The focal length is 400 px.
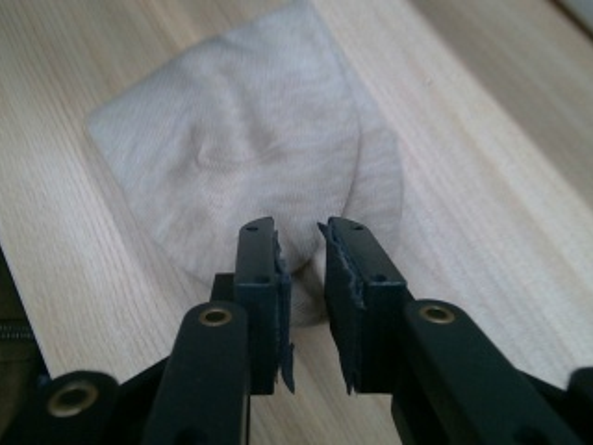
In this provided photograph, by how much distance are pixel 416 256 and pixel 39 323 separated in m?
0.123

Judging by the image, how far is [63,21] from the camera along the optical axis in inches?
6.13

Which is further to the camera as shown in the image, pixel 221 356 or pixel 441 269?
pixel 441 269

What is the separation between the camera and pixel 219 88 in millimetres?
127

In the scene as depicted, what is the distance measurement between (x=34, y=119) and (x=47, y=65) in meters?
0.024

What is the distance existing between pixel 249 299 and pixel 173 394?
21 millimetres

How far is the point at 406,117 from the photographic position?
147 millimetres

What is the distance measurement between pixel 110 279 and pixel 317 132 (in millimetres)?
81

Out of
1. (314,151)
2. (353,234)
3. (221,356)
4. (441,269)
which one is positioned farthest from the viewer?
(441,269)

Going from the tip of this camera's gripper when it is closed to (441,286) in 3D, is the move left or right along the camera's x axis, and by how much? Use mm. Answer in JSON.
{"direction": "right", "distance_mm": 45}

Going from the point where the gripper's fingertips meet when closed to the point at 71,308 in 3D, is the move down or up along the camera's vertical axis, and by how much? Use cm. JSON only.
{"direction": "down", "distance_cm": 2.1}

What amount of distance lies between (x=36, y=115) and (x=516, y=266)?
0.176 m

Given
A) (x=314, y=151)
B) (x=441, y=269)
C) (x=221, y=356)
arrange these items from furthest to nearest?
1. (x=441, y=269)
2. (x=314, y=151)
3. (x=221, y=356)

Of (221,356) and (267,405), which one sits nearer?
(221,356)

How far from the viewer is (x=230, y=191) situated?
114 millimetres

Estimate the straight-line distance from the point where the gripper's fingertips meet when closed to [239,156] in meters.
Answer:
0.032

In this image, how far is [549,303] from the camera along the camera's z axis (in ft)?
0.427

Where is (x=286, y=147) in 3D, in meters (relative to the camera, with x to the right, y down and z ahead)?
(-0.003, -0.021, 0.113)

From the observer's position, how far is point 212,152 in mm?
125

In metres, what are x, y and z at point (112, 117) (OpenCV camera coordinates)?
(-0.064, -0.036, 0.135)

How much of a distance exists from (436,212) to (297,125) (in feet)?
0.181

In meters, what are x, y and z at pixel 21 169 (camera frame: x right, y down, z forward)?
(-0.099, -0.019, 0.137)

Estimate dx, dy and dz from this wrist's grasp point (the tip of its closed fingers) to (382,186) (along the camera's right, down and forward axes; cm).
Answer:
(2.5, -1.7, 0.9)

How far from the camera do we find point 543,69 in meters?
0.154

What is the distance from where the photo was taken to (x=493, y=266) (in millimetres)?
133

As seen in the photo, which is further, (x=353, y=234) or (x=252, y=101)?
(x=252, y=101)

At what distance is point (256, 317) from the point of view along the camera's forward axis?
66mm
